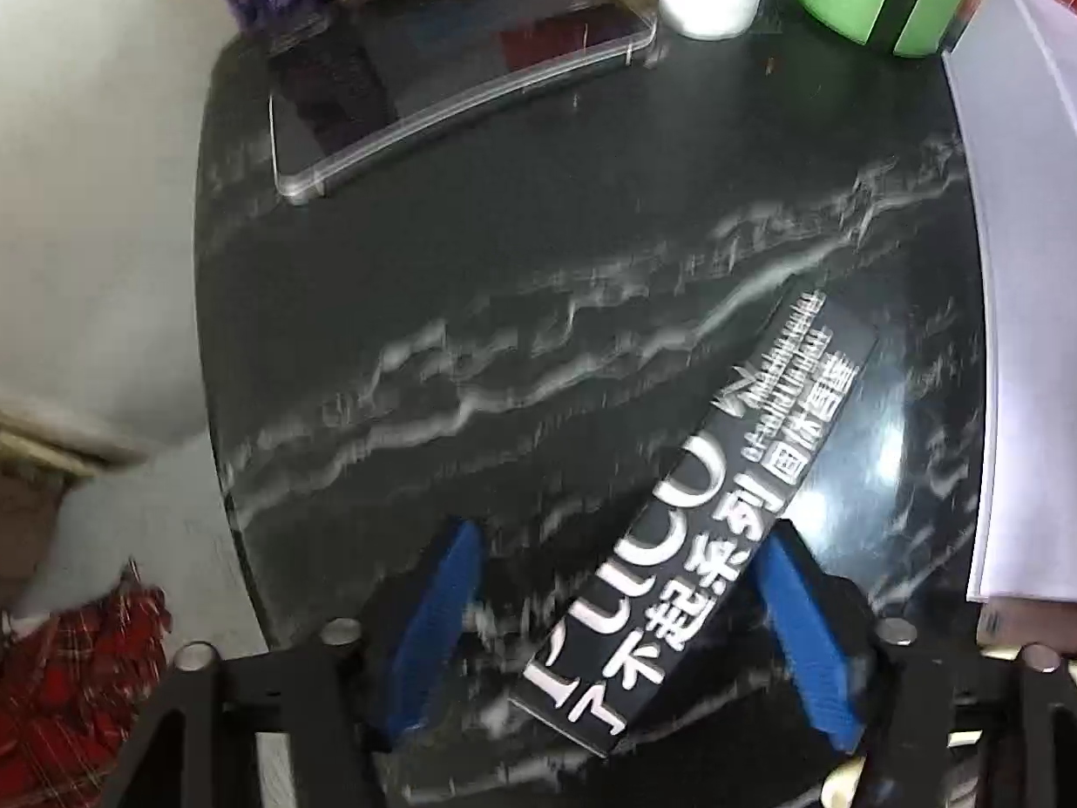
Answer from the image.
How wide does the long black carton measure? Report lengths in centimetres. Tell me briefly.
I'd put it at 2.6 centimetres.

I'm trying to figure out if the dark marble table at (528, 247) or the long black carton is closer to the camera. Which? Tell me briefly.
The long black carton is nearer.

